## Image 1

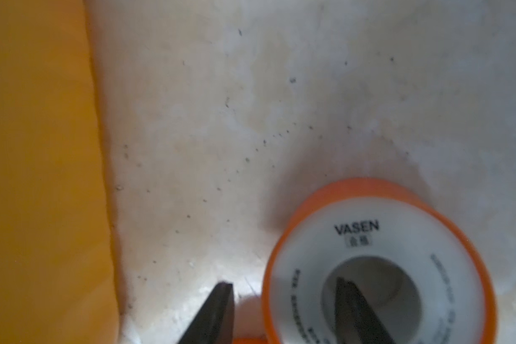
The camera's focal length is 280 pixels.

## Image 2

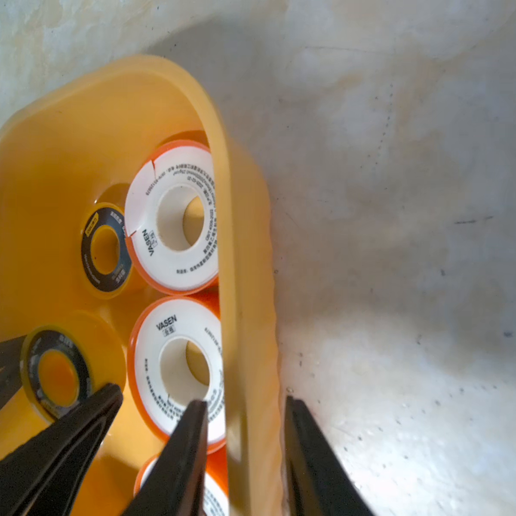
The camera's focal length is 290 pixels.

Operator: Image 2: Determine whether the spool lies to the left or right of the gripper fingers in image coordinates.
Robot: Left
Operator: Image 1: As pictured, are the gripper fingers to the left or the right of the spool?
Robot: Left
